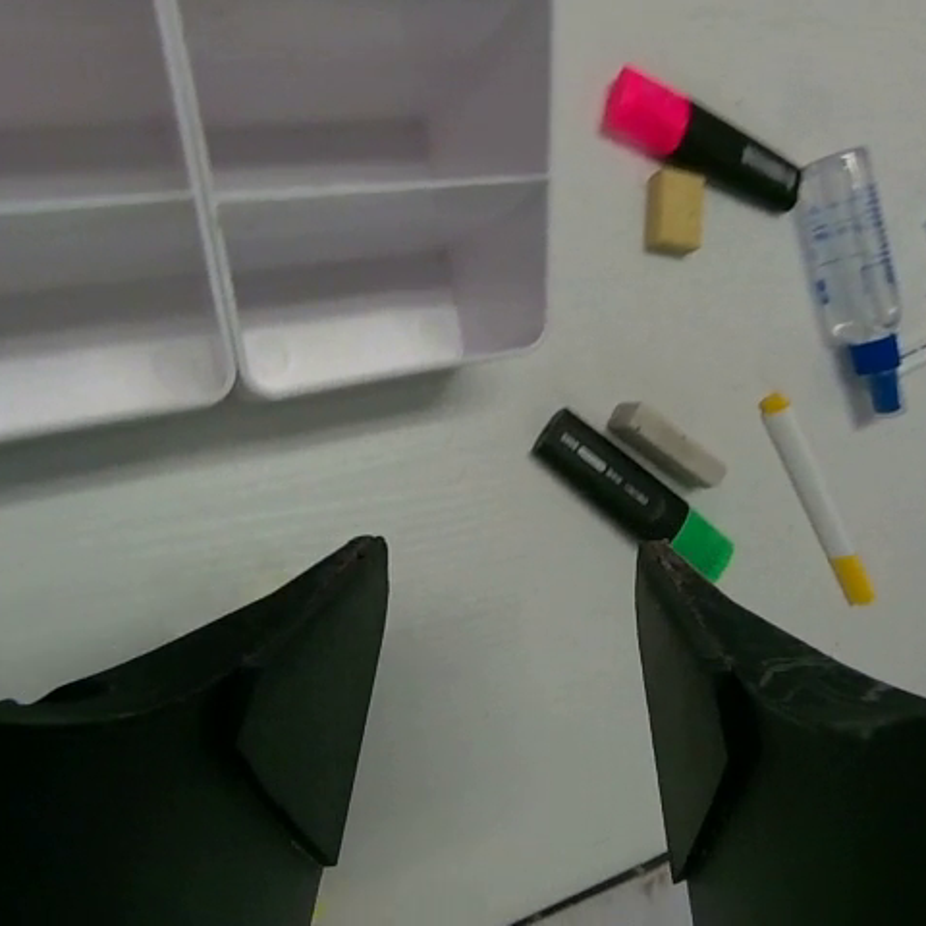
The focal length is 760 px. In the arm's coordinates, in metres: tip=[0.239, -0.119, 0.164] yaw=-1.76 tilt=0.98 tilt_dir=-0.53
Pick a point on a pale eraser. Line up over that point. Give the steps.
Pale eraser: pixel (637, 423)
Spot straight below the gripper: (342, 521)
Error right in the image: about 0.118 m
Error up in the image: about 0.039 m
Image right, in the arm's axes = (cos(yaw), sin(yaw)) = (cos(-1.76), sin(-1.76)) = (-0.188, -0.982)
Image up, in the arm's axes = (-sin(yaw), cos(yaw)) = (0.982, -0.188)
Move = error right * image right + error up * image up = 0.118 * (-0.188, -0.982) + 0.039 * (0.982, -0.188) = (0.016, -0.123) m
Target = tip + move = (0.239, -0.119) + (0.016, -0.123) = (0.255, -0.242) m
Length of the move = sqrt(0.016^2 + (-0.123)^2) = 0.124 m
Lined up already (within 0.02 m)? 0.124 >= 0.02, so no
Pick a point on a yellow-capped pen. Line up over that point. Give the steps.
Yellow-capped pen: pixel (791, 444)
Spot straight below the gripper: (342, 521)
Error right in the image: about 0.214 m
Error up in the image: about 0.033 m
Image right, in the arm's axes = (cos(yaw), sin(yaw)) = (cos(-1.76), sin(-1.76)) = (-0.188, -0.982)
Image up, in the arm's axes = (-sin(yaw), cos(yaw)) = (0.982, -0.188)
Move = error right * image right + error up * image up = 0.214 * (-0.188, -0.982) + 0.033 * (0.982, -0.188) = (-0.008, -0.216) m
Target = tip + move = (0.239, -0.119) + (-0.008, -0.216) = (0.231, -0.335) m
Length of the move = sqrt((-0.008)^2 + (-0.216)^2) = 0.216 m
Lined up already (within 0.02 m)? 0.216 >= 0.02, so no
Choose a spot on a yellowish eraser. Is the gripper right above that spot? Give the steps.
Yellowish eraser: pixel (676, 191)
Spot straight below the gripper: (342, 521)
Error right in the image: about 0.140 m
Error up in the image: about 0.142 m
Image right, in the arm's axes = (cos(yaw), sin(yaw)) = (cos(-1.76), sin(-1.76)) = (-0.188, -0.982)
Image up, in the arm's axes = (-sin(yaw), cos(yaw)) = (0.982, -0.188)
Move = error right * image right + error up * image up = 0.140 * (-0.188, -0.982) + 0.142 * (0.982, -0.188) = (0.113, -0.164) m
Target = tip + move = (0.239, -0.119) + (0.113, -0.164) = (0.352, -0.283) m
Length of the move = sqrt(0.113^2 + (-0.164)^2) = 0.199 m
Lined up (within 0.02 m)? 0.199 >= 0.02, so no
